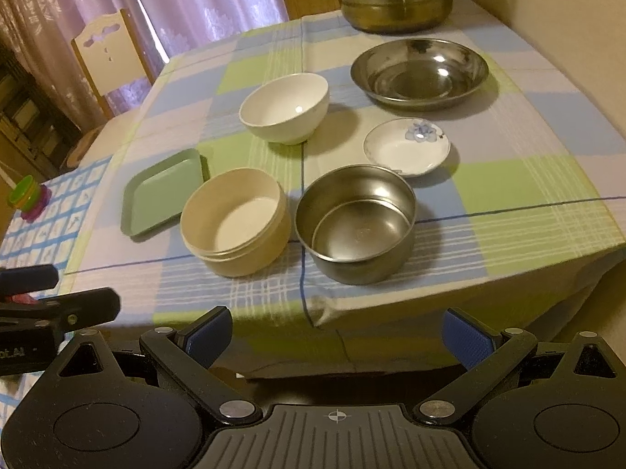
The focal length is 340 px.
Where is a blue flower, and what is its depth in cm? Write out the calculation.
Pixel: (421, 132)
Edge pixels: (405, 132), (436, 131)
Apparent span = sqrt((436 - 405)**2 + (132 - 131)**2) = 31 px
Physical span ~ 3.9 cm
Distance = focal length * physical span / apparent span = 340 * 3.9 / 31 = 42.8 cm
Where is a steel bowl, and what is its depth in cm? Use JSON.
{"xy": [355, 224], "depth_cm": 35.2}
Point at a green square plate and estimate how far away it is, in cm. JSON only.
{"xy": [166, 192], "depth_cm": 44.9}
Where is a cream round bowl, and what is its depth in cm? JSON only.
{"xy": [235, 221], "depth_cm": 38.7}
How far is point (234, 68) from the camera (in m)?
0.66
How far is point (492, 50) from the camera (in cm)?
53.3
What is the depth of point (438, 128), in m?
0.39
